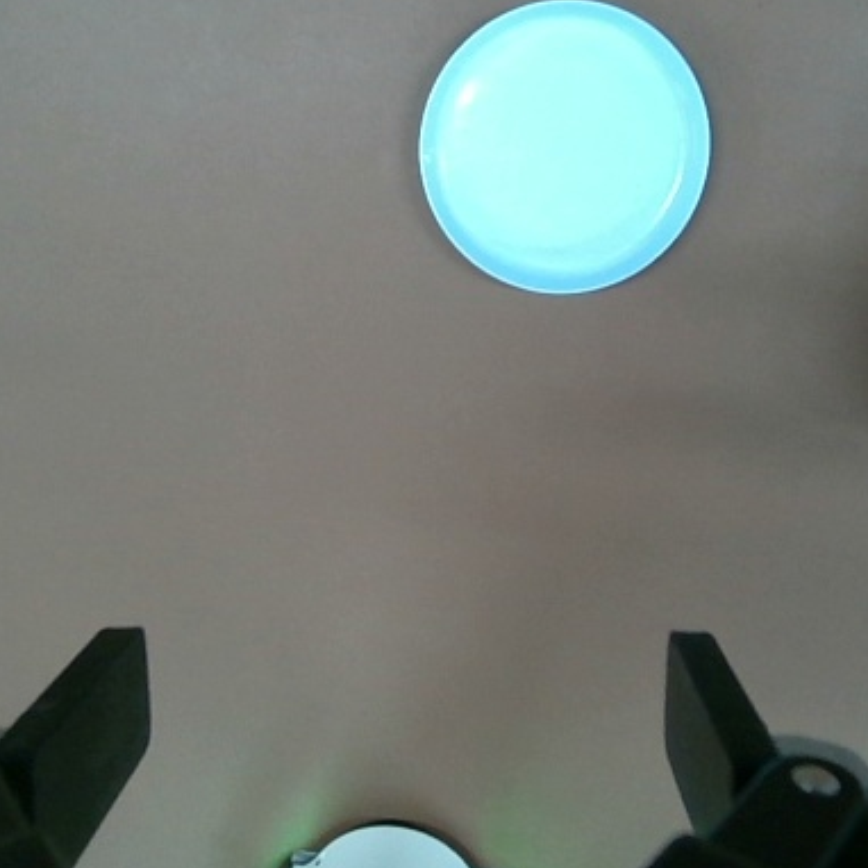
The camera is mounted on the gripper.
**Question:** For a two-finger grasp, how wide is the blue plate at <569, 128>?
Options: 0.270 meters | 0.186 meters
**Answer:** 0.186 meters

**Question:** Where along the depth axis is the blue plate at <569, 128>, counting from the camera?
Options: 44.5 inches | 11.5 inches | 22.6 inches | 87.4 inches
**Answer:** 22.6 inches

